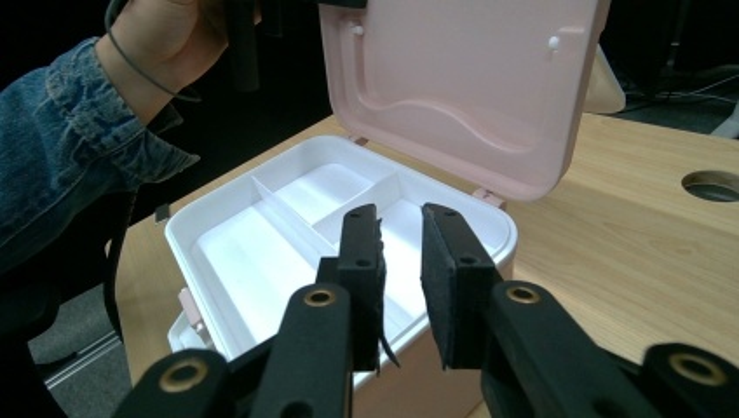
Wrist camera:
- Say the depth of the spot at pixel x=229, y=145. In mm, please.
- about 1143 mm
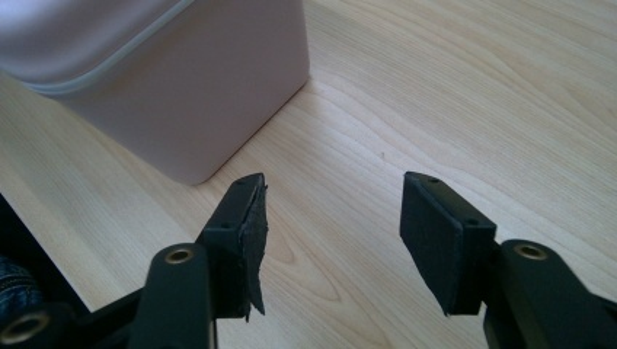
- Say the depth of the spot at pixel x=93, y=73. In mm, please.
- about 129 mm
